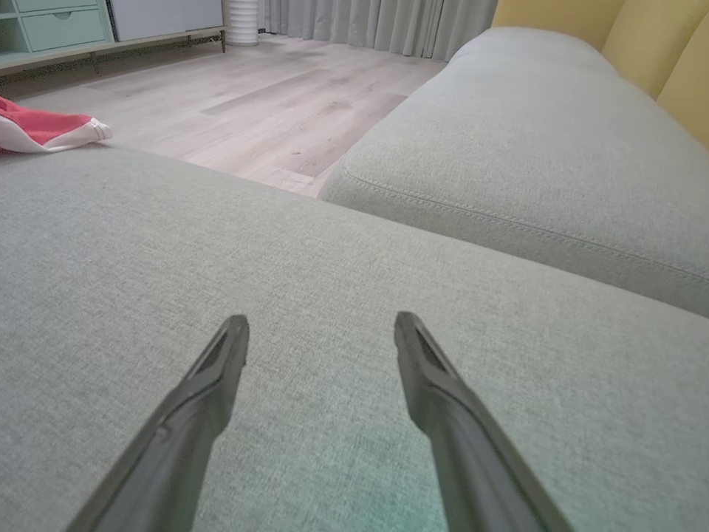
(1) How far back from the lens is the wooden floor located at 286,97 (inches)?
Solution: 74.3 inches
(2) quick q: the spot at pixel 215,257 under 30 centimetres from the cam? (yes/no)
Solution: yes
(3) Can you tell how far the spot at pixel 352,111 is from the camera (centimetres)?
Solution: 181.0 centimetres
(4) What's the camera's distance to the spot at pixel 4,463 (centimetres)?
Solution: 10.4 centimetres
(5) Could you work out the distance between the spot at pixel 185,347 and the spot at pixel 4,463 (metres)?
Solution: 0.072 metres
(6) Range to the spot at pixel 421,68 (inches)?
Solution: 112.2 inches
